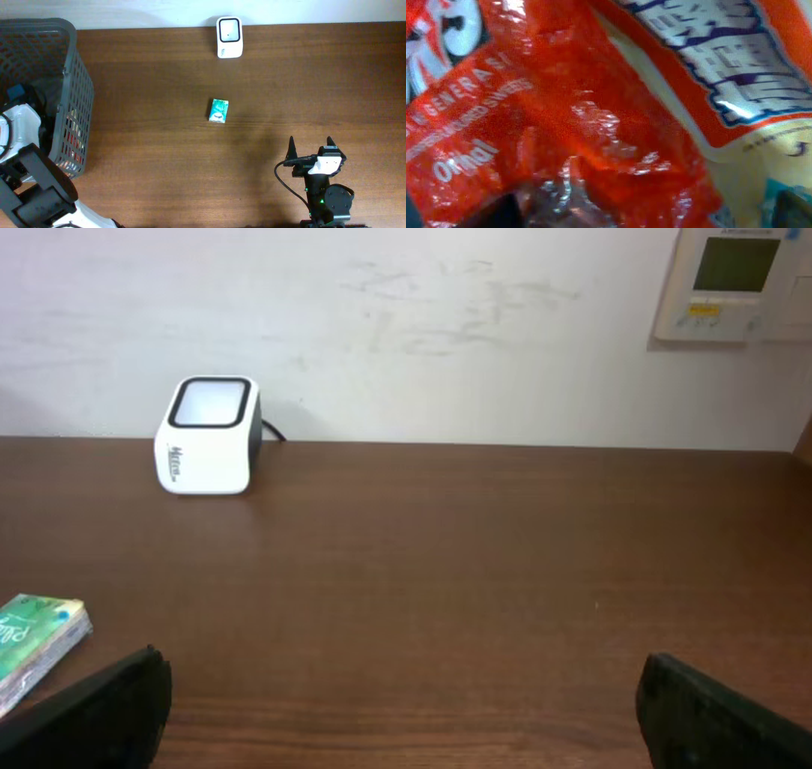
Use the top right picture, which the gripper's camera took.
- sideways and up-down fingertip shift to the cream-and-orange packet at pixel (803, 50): right 3.3 centimetres, up 5.3 centimetres
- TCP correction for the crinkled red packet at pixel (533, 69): left 2.7 centimetres, up 4.6 centimetres
